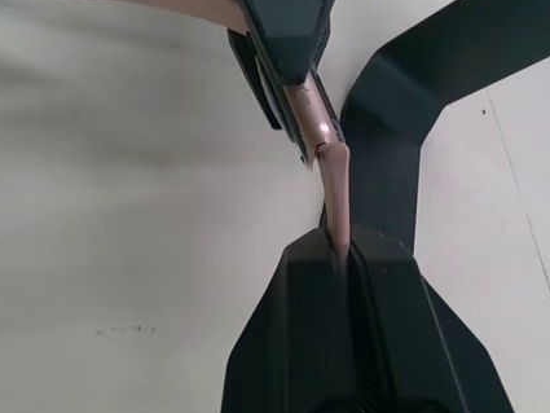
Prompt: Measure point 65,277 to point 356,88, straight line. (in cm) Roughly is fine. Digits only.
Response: 15

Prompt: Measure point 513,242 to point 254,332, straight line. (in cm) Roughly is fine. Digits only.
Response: 27

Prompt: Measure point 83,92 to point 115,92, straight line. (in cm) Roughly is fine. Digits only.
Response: 1

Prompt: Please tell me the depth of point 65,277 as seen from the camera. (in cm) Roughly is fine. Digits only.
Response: 15

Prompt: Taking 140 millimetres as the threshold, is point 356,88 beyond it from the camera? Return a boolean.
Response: True

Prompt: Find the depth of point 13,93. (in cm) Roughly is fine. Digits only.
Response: 15

